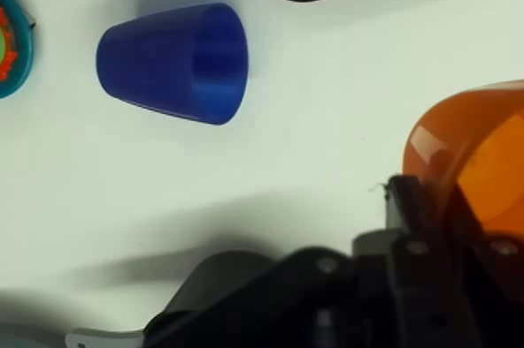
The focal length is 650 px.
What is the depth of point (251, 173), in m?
0.488
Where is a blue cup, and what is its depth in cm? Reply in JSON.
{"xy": [173, 58], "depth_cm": 38.6}
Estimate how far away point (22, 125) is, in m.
0.502
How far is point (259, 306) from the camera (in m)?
0.108
